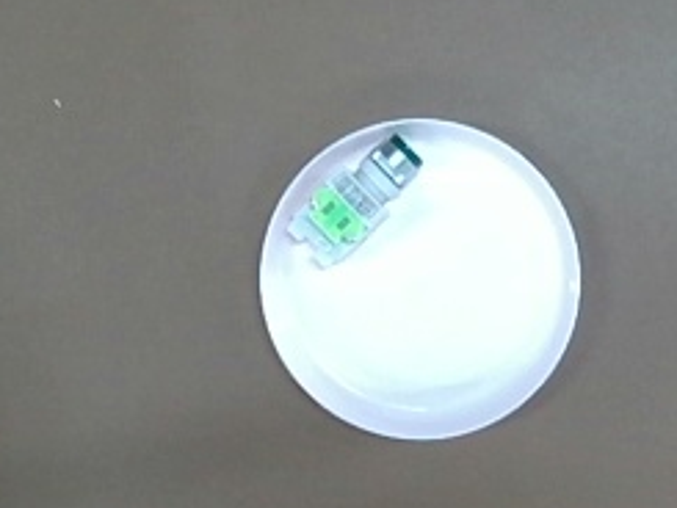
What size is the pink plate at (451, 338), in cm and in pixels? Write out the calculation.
True size ≈ 18.7 cm
Edge pixels: (258, 280), (581, 280)
Size in the image = 581 - 258 = 323 px
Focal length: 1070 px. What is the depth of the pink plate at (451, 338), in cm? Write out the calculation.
Distance = focal length · true size / size in the image = 1070 · 18.7 / 323 = 61.9 cm
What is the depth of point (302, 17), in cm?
61.4
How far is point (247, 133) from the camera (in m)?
0.622
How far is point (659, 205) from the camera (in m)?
0.626
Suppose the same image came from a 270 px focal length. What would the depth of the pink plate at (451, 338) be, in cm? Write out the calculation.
Distance = focal length · true size / size in the image = 270 · 18.7 / 323 = 15.6 cm
